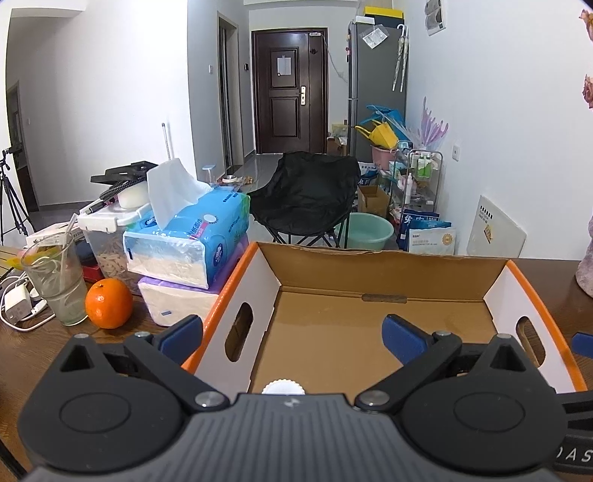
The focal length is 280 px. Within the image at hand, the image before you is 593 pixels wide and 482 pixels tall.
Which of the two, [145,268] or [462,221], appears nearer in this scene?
[145,268]

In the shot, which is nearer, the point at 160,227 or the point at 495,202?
the point at 160,227

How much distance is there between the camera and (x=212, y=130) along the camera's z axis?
2.790 metres

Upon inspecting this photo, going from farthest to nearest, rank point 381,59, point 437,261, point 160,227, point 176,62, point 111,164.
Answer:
point 111,164 → point 381,59 → point 176,62 → point 437,261 → point 160,227

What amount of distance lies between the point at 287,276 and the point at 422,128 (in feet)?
7.145

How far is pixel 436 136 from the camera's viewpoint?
1.770 metres

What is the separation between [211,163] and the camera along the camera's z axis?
286.2 centimetres

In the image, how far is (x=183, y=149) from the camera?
236.8cm

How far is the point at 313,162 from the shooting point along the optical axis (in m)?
1.541

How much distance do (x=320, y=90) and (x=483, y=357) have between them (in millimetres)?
4569

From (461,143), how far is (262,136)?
3.555 m

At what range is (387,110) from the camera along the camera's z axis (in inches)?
87.26

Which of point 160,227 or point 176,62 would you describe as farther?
point 176,62

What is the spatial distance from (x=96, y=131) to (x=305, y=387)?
3.241 meters

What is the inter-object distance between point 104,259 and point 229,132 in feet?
11.353

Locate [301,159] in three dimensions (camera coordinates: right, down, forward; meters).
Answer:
(0.031, -0.465, 1.560)

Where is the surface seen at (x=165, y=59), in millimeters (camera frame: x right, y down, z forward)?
(-1161, -1637, 1940)

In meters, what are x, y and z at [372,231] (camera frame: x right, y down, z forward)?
(0.506, -0.064, 1.826)

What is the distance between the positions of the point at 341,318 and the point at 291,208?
1215mm

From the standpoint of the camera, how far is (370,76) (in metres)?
2.341

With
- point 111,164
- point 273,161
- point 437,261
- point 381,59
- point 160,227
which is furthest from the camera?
point 273,161

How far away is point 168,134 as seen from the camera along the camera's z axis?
2290mm

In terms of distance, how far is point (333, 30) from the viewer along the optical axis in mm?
3385
